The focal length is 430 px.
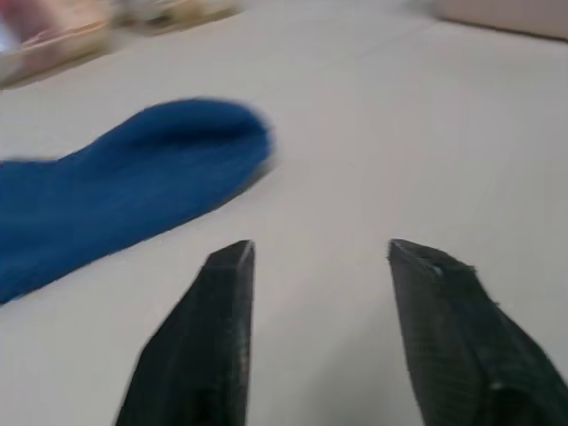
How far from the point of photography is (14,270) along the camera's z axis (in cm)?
17.3

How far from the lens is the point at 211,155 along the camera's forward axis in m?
0.231

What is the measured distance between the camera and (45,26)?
0.358 m

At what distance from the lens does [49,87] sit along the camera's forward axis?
35.4 cm

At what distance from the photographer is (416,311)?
8.1 cm

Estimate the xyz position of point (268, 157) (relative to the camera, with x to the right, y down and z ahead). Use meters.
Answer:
(-0.009, -0.031, 0.239)

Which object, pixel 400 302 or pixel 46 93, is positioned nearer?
pixel 400 302

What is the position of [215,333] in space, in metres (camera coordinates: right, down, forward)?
(-0.010, 0.017, 0.064)

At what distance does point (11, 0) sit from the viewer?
34.9 centimetres

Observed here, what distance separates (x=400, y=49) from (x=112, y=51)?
0.265 m

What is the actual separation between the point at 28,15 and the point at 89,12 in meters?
0.052

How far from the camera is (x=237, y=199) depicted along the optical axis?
21.3cm

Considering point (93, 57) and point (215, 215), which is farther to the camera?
point (93, 57)

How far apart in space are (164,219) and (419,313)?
0.471 ft

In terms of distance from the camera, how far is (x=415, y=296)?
82 millimetres

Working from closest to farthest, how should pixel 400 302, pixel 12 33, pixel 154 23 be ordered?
pixel 400 302 → pixel 12 33 → pixel 154 23

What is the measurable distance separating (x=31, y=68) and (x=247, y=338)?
1.192 ft

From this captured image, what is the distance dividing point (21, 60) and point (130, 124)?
187mm

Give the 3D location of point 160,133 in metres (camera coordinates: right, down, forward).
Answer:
(-0.064, -0.042, 0.226)

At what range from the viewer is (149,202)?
7.88 inches

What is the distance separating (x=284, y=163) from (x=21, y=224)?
0.127m

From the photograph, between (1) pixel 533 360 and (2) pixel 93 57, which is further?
(2) pixel 93 57

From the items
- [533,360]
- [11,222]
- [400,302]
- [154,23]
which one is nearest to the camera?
[533,360]
